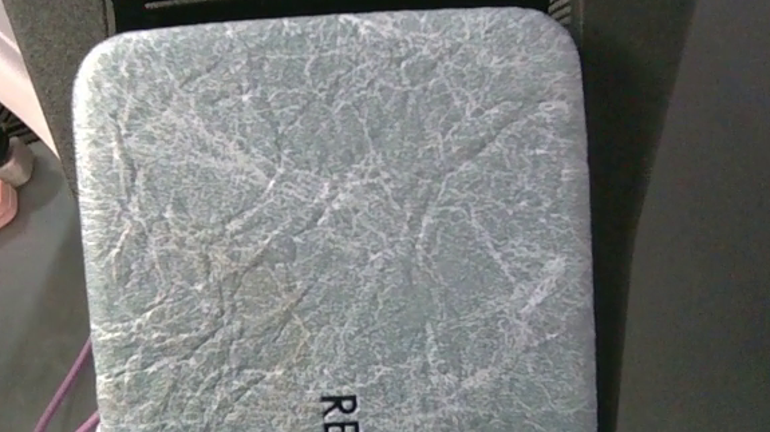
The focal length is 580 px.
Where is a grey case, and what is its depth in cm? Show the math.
Position in the image: (330, 161)
Edge pixels: (89, 290), (590, 272)
Size in pixels = sqrt((590 - 89)**2 + (290 - 272)**2) = 501 px
Physical size ~ 6.0 cm
Distance = focal length * physical size / size in pixels = 580 * 6.0 / 501 = 6.9 cm
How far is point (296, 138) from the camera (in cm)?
7.1
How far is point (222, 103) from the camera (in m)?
0.071
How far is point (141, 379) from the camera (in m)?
0.066
